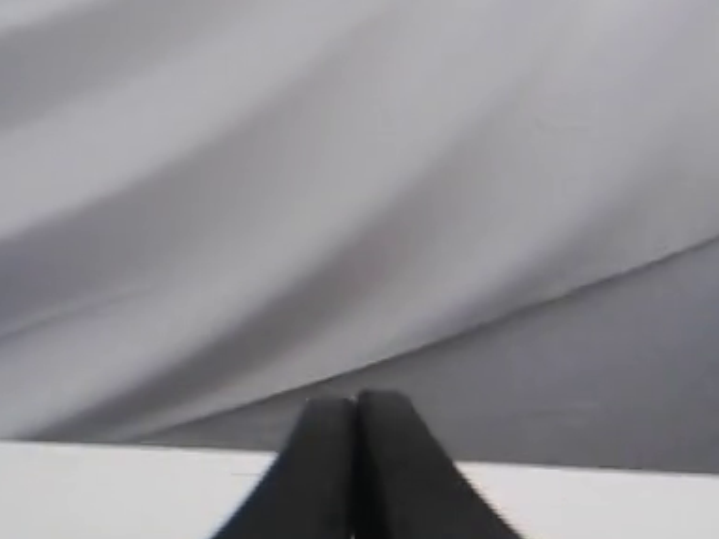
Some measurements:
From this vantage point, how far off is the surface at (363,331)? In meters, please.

Close to 1.168 meters.

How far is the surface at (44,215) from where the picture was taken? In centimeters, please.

The camera is 113.7 centimeters from the surface at (44,215).

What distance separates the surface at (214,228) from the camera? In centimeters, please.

Its depth is about 113.3 centimeters.

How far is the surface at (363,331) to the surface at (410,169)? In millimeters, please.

About 215 millimeters.

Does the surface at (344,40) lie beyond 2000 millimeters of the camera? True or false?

false

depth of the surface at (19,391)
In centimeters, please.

Looks like 120.6 centimeters.

